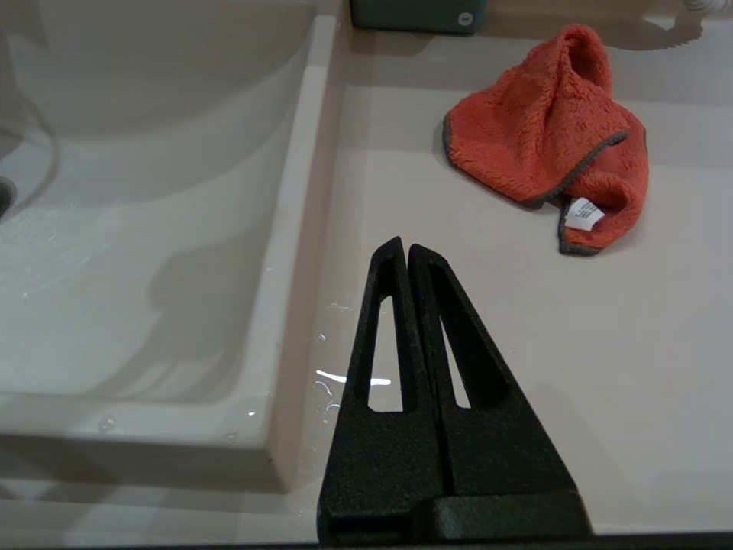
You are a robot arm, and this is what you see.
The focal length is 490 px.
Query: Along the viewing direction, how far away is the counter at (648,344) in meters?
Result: 0.254
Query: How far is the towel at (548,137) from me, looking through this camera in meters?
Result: 0.292
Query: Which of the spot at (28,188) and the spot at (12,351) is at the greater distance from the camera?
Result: spot at (28,188)
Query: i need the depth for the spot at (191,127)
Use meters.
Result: 0.387
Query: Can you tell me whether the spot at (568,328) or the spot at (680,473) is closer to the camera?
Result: spot at (680,473)
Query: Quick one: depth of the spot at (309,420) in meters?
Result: 0.238
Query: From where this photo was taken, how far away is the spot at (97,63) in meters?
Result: 0.382
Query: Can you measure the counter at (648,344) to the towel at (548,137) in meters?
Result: 0.131
